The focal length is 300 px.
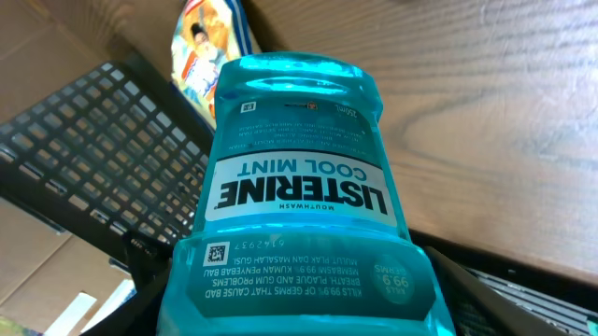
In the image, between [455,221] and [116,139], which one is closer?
[455,221]

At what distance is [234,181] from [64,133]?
468mm

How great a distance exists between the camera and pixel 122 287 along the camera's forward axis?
34.20 inches

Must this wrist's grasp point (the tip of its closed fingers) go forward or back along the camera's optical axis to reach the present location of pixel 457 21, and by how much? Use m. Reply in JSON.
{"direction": "forward", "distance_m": 0.056}

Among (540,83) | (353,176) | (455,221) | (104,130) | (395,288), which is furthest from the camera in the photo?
(104,130)

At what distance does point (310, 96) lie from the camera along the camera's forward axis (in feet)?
0.343

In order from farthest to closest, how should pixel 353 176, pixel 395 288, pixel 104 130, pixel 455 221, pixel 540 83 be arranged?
1. pixel 104 130
2. pixel 455 221
3. pixel 540 83
4. pixel 353 176
5. pixel 395 288

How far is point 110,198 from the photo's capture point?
1.556ft

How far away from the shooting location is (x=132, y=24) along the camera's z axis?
0.420m

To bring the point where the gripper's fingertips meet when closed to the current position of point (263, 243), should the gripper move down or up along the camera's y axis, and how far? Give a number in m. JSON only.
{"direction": "up", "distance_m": 0.018}

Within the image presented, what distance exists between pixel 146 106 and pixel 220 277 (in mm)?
508

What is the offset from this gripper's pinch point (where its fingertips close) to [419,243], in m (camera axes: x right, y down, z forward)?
(0.157, 0.063, 0.290)

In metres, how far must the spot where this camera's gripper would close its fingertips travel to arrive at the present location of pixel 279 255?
0.033

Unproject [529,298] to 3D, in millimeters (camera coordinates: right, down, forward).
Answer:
(216, 122, 278)

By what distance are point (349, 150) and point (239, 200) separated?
0.037 metres

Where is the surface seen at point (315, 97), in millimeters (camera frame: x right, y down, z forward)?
(7, -24, 104)

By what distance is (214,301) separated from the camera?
6.2 centimetres

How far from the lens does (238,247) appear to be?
6.9 cm

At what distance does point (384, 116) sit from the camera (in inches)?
9.47

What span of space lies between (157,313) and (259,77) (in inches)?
3.06

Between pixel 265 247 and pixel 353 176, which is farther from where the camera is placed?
pixel 353 176

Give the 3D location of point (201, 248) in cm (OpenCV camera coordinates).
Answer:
(-2.3, 1.9, 7.2)

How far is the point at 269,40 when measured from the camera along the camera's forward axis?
257 millimetres

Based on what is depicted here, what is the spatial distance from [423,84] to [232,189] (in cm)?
15.8

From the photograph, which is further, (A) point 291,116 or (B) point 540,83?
(B) point 540,83

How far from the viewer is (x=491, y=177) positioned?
21.9 cm

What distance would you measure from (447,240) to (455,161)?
144 millimetres
